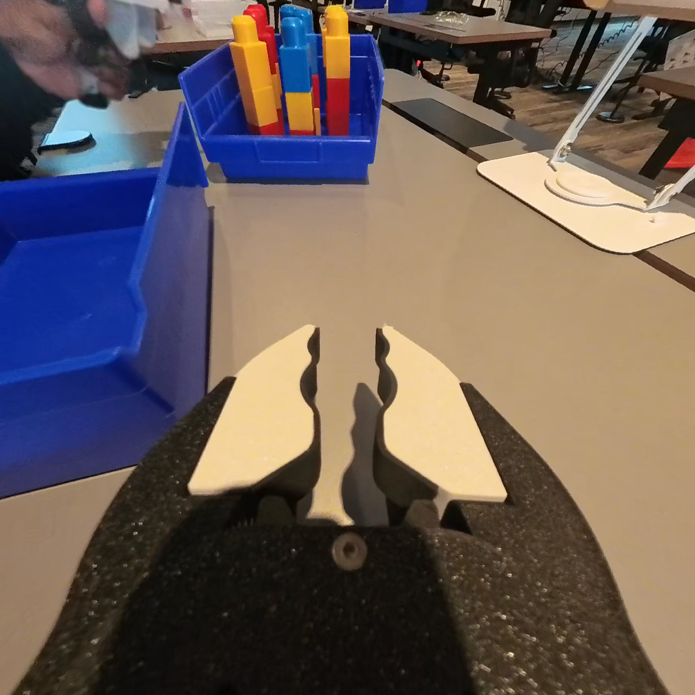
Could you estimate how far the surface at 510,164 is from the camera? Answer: 40.6 centimeters
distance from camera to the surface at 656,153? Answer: 137.8 centimeters
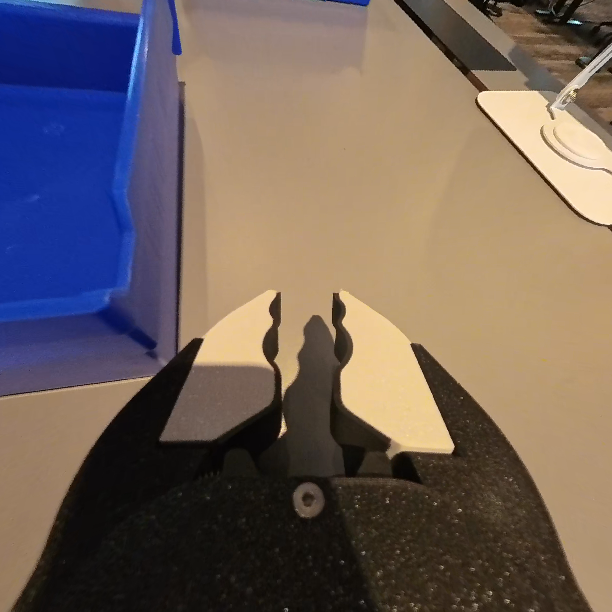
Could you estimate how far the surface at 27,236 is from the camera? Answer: 17.4 centimeters
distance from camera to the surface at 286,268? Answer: 19.5 centimeters
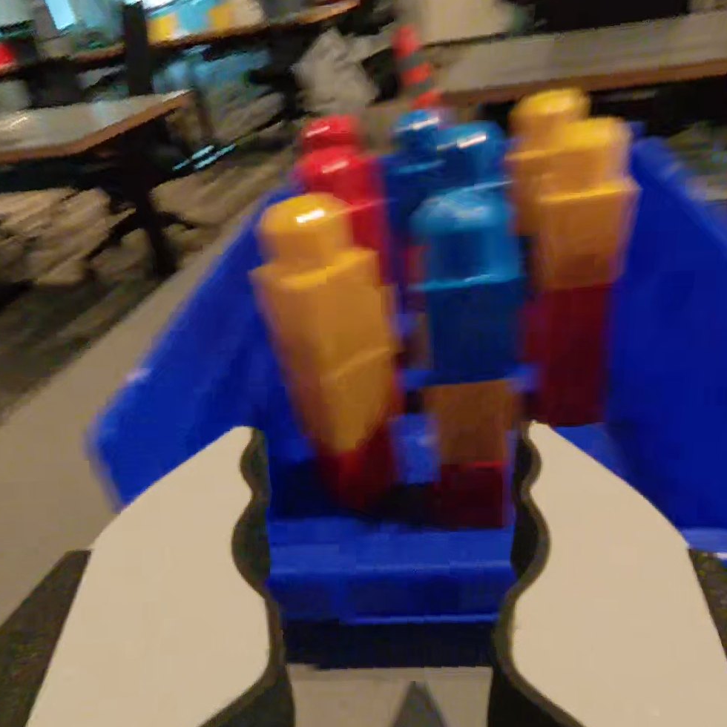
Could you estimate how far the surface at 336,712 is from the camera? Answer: 19.3 centimeters
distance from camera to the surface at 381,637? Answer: 21.7 centimeters
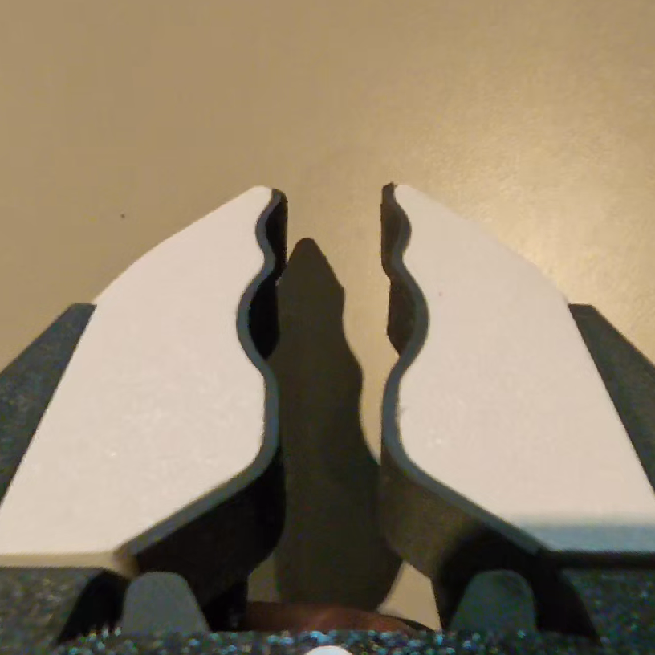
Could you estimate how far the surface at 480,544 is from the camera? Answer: 7.0 centimeters
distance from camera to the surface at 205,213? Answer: 16.9 centimeters
